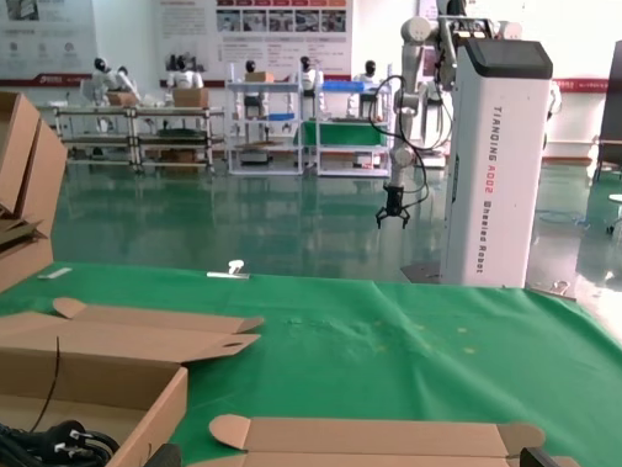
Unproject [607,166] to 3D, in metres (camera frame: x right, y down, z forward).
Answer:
(3.085, -0.694, 4.875)

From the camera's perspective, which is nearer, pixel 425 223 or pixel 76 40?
pixel 425 223

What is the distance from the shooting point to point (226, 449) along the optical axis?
0.426m

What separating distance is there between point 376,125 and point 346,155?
82.1 centimetres

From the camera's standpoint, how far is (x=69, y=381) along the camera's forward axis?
49.0 centimetres

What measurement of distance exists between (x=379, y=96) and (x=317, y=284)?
15.169ft

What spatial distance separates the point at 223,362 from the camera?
57.1cm

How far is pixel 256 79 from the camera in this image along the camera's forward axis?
540.1 cm

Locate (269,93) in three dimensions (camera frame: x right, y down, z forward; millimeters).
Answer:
(-460, -1560, 5499)

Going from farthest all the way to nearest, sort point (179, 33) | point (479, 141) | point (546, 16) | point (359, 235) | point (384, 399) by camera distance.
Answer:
point (179, 33) → point (546, 16) → point (359, 235) → point (479, 141) → point (384, 399)

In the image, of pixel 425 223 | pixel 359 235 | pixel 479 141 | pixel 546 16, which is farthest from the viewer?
pixel 546 16

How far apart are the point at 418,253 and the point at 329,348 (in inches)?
104.48

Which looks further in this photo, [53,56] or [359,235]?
[53,56]

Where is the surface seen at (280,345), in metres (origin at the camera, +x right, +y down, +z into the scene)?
(-0.039, 0.142, 0.608)

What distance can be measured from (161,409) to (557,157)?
6048 millimetres

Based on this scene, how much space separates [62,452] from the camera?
391mm

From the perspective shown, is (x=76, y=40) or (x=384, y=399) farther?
(x=76, y=40)

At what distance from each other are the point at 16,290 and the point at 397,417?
63.7 cm

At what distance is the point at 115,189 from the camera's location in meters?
4.933

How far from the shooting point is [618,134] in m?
4.797

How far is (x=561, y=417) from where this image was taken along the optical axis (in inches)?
18.44

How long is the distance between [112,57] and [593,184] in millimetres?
5813

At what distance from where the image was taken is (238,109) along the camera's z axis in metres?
5.580
